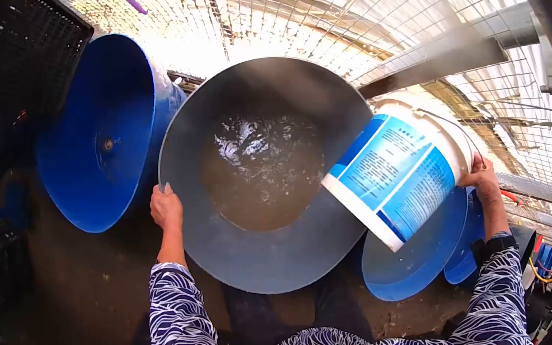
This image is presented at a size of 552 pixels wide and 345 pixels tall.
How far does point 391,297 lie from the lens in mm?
650

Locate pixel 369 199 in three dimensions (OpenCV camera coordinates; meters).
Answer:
(0.156, 0.046, 0.352)

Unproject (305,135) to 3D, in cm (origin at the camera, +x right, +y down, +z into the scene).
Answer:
(12.1, -15.2, 91.0)

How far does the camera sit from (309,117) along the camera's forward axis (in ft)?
2.964

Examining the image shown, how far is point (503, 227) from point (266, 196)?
79.9cm

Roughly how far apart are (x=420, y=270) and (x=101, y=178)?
1488 mm

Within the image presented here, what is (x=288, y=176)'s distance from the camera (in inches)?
35.67

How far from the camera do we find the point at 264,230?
958 millimetres

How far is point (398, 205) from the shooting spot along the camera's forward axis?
13.21 inches

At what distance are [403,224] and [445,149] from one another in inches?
6.28

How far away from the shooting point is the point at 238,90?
859mm

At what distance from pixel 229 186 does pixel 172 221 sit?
1.607 feet

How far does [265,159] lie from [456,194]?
35.91 inches

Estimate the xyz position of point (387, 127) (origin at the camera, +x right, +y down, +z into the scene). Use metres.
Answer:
(0.205, -0.085, 0.371)

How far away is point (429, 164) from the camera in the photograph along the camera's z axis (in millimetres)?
322

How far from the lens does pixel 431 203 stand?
33.9 cm

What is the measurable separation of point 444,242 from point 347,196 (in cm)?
83.7

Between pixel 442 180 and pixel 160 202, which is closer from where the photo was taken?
pixel 442 180

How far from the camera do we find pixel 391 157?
0.350m
